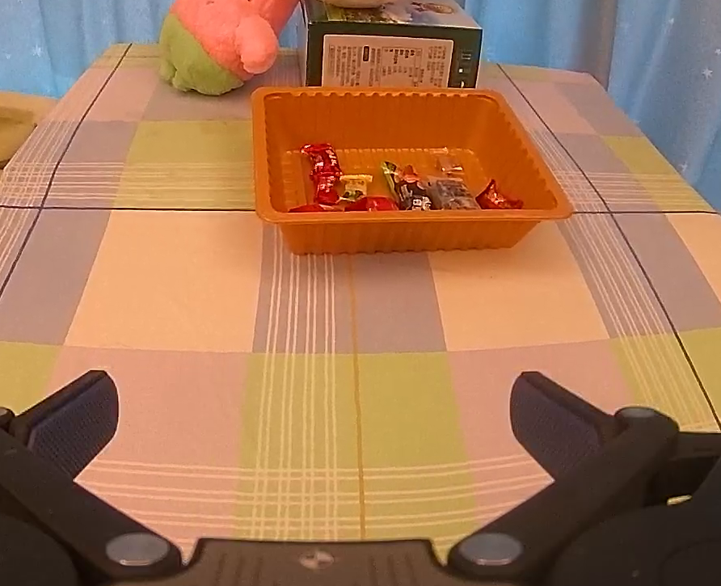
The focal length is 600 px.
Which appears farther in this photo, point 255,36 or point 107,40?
point 107,40

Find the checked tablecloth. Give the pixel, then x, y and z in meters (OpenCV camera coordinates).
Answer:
(170, 285), at (-0.154, -0.004, 0.474)

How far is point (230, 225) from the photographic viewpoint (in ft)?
1.761

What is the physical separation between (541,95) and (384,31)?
301 millimetres

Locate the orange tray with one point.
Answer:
(533, 166)

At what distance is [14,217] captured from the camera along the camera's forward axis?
0.511m

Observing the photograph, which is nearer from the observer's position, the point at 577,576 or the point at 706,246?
the point at 577,576

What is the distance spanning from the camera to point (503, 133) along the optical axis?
23.38 inches

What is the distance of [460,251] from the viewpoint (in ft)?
1.770

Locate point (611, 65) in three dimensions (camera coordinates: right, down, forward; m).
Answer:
(0.444, -0.383, 0.932)

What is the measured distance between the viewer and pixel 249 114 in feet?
2.254

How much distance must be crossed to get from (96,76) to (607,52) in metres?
0.780

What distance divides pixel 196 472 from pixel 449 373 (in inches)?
7.58

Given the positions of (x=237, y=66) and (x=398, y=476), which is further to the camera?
(x=237, y=66)

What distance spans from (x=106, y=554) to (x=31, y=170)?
61.7 centimetres

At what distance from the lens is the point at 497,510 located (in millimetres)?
360

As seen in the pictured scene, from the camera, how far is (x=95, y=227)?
0.514 metres

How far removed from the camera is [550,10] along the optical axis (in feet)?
2.975

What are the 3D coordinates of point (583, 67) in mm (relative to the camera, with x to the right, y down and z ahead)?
(378, -366, 910)
